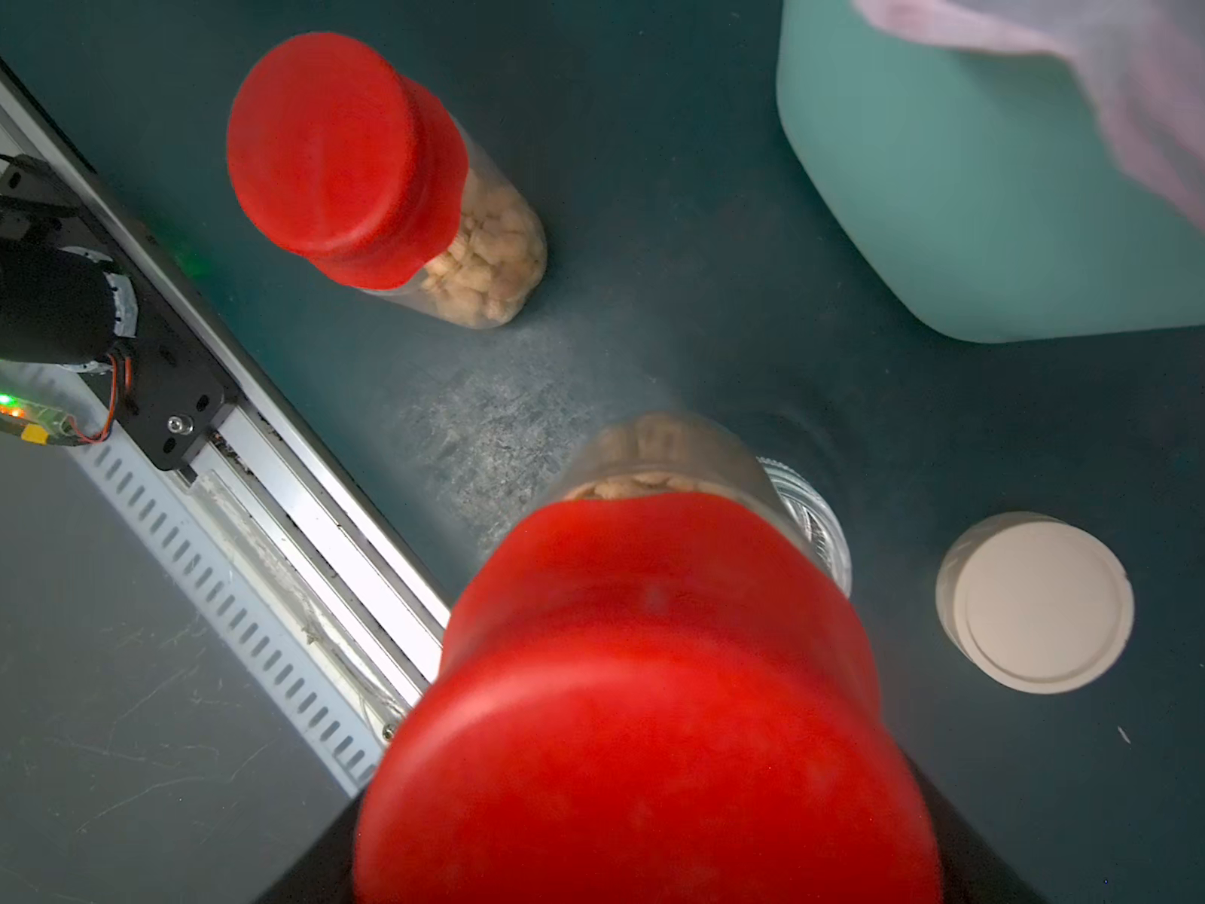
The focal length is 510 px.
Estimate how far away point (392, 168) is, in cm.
15.6
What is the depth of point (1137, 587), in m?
0.25
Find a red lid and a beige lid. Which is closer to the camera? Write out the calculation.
Red lid: pixel (346, 145), depth ≈ 15.7 cm
Beige lid: pixel (1035, 591), depth ≈ 24.5 cm
Compare the depths: 15.7 < 24.5
Closer: red lid
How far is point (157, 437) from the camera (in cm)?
30.5
